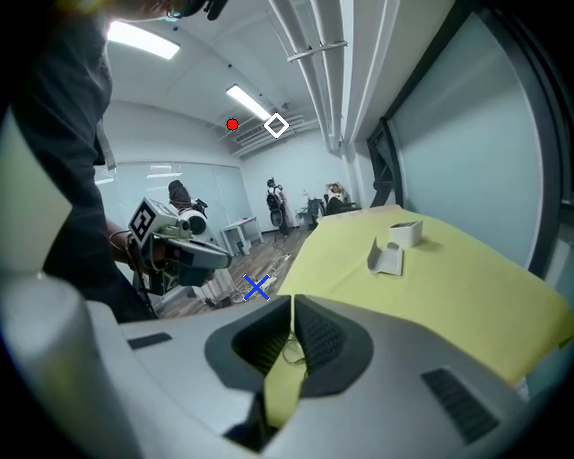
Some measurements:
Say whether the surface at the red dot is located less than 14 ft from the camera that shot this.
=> Yes
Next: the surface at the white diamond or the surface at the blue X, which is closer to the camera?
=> surface at the blue X
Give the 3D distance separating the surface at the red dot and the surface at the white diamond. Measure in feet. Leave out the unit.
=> 3.7
